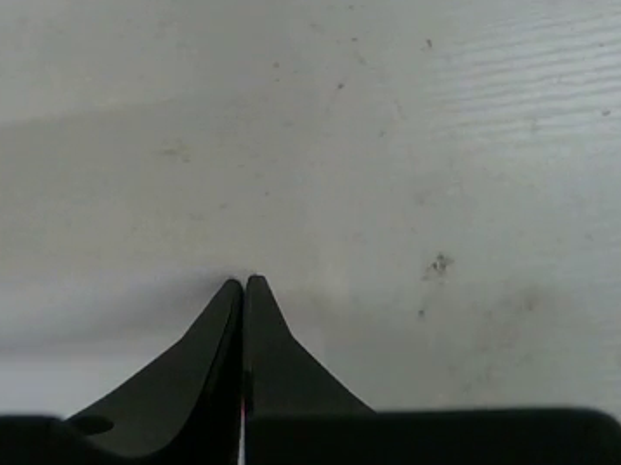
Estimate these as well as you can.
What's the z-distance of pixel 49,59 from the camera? Roughly 0.297 m
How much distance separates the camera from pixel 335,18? Roughly 0.260 m
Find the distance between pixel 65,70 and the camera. Roughly 0.295 m
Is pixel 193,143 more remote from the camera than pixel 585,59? Yes
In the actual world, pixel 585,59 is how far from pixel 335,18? Roughly 0.091 m
